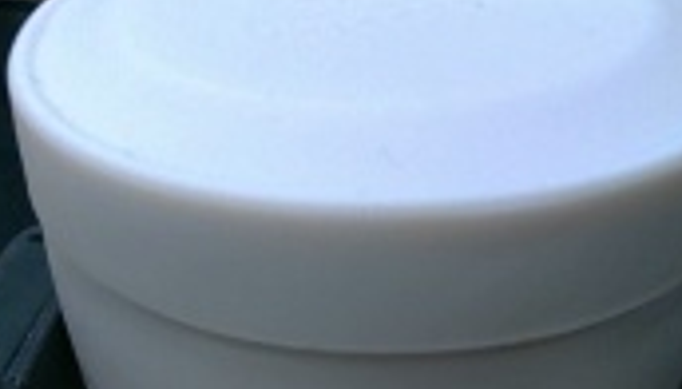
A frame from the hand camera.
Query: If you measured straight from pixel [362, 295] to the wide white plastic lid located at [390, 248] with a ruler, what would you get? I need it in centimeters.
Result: Approximately 0.4 centimeters.
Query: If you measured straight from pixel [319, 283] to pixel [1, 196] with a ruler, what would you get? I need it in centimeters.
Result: Approximately 21.9 centimeters.
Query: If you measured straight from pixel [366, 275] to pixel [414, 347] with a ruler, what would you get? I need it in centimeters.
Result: Approximately 0.6 centimeters.
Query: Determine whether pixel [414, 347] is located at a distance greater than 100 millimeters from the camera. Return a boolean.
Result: false
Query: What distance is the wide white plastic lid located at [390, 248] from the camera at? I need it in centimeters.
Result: It's roughly 5.0 centimeters from the lens.
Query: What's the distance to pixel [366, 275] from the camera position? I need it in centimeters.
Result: It's roughly 5.0 centimeters from the lens.
